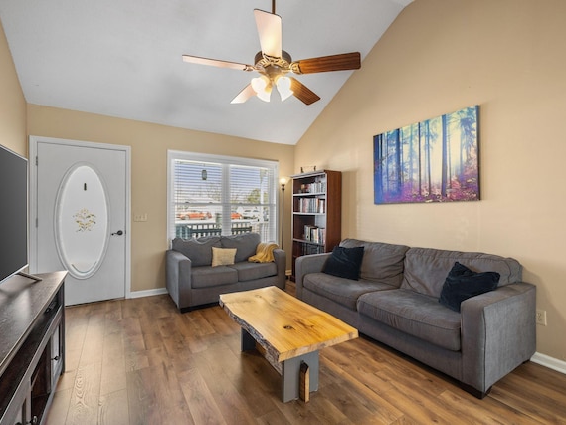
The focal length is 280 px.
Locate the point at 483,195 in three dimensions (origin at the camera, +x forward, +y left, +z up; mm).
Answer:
(2528, -1838, 155)

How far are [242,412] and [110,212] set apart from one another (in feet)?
10.2

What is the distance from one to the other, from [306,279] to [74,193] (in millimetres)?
3101

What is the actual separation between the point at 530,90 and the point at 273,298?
2.74 metres

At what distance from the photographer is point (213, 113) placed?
403 centimetres

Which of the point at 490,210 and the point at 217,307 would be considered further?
the point at 217,307

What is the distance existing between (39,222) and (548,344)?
5.20 metres

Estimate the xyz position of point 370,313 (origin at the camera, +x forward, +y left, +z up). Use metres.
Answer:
(2.46, -0.78, -0.89)

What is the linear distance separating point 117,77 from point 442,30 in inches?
140

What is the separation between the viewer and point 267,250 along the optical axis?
4038 mm

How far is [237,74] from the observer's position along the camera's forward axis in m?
3.46

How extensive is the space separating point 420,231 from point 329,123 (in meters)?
2.21

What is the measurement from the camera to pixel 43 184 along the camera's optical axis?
11.1 feet

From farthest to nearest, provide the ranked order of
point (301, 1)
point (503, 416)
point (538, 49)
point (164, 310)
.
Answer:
point (164, 310) > point (301, 1) > point (538, 49) > point (503, 416)

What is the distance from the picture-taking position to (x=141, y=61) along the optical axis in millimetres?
3063

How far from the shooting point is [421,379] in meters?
2.02

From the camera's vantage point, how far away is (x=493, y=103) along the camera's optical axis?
244 cm

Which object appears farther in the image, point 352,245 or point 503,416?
point 352,245

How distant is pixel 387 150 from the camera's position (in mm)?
3359

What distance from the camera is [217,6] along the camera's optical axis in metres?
2.64

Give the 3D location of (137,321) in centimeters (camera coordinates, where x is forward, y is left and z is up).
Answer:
(304, 158, -119)

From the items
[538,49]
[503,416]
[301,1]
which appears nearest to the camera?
[503,416]

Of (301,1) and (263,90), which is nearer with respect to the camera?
(263,90)
